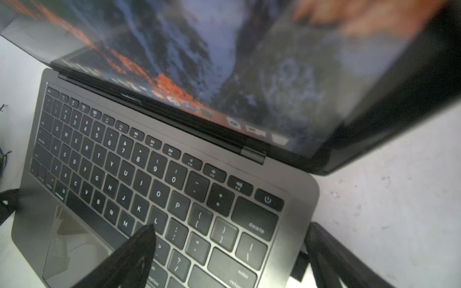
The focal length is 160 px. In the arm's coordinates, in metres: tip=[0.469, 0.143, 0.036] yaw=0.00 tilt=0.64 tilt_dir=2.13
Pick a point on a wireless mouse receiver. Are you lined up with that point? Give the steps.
Wireless mouse receiver: at (298, 265)
Going straight down, the gripper lands at: (235, 224)
Gap right in the picture ≈ 0.038 m
Gap up in the picture ≈ -0.020 m
Picture right, in the arm's axes = (cos(yaw), sin(yaw)) = (cos(0.00), sin(0.00)) = (1.000, 0.000)
Picture up, in the arm's axes = (-sin(yaw), cos(yaw)) = (0.000, 1.000)
Move = gap right * picture right + gap up * picture up = 0.038 * (1.000, 0.000) + (-0.020) * (0.000, 1.000) = (0.038, -0.020) m
New position = tip + move = (0.469, 0.143) + (0.038, -0.020) = (0.507, 0.123) m
Distance to move = sqrt(0.038^2 + (-0.020)^2) = 0.043 m
Lined up (within 0.02 m)? 0.043 >= 0.02, so no
